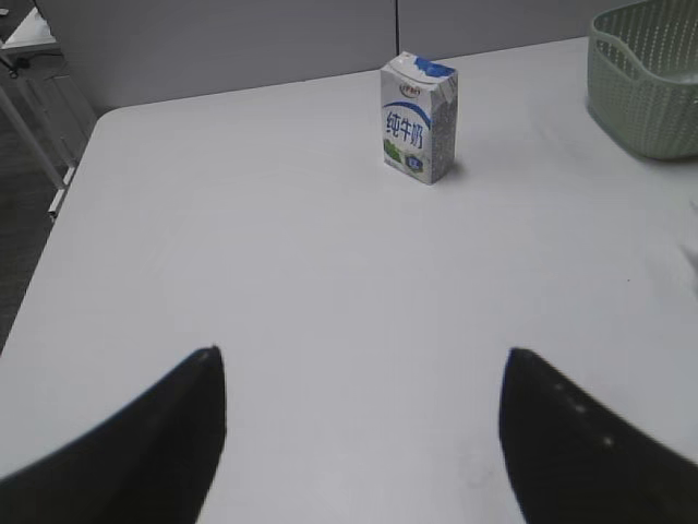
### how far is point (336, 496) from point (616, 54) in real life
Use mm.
Approx. 450 mm

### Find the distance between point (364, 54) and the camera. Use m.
Approx. 0.666 m

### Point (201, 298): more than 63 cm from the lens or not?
No

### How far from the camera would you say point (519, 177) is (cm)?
Approx. 51.1 cm

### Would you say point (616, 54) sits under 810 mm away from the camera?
Yes

